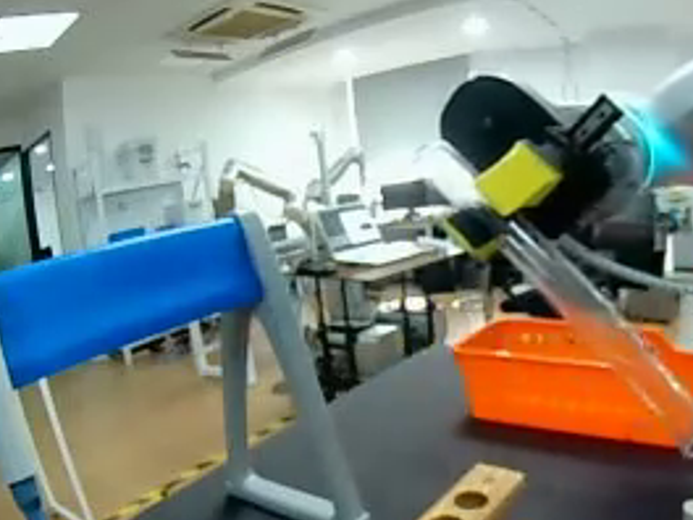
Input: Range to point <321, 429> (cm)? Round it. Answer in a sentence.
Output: Looking through the camera, point <321, 429> is about 43 centimetres away.
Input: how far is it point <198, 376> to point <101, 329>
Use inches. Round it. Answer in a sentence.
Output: The distance from point <198, 376> to point <101, 329> is 136 inches.
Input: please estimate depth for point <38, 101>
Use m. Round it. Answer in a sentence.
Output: From the lens, point <38, 101> is about 4.75 metres away.
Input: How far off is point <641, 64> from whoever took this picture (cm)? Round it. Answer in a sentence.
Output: Point <641, 64> is at a depth of 448 centimetres.
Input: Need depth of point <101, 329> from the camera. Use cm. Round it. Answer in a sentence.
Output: The distance from the camera to point <101, 329> is 33 centimetres.
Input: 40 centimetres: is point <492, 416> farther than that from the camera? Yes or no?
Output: yes
